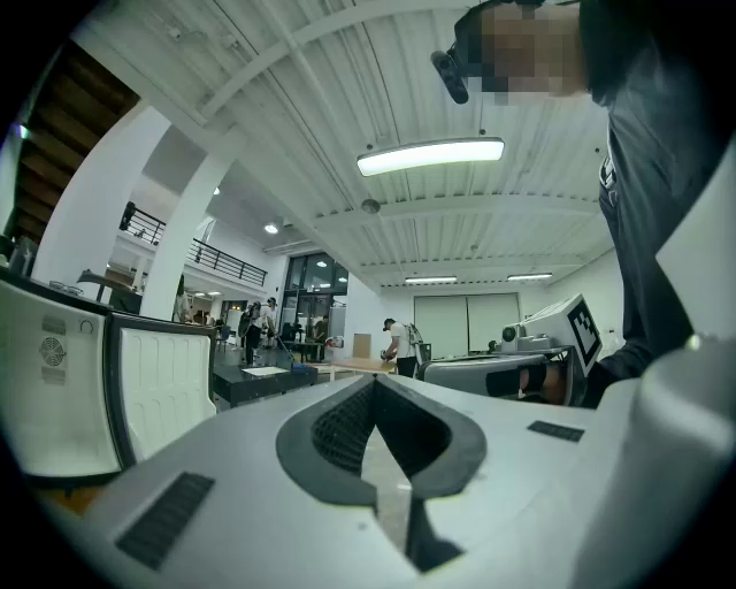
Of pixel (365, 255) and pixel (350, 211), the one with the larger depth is pixel (365, 255).
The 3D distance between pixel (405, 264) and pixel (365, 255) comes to 93 cm.
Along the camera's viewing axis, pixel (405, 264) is 386 cm out.
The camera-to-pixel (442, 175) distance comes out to 161 cm.
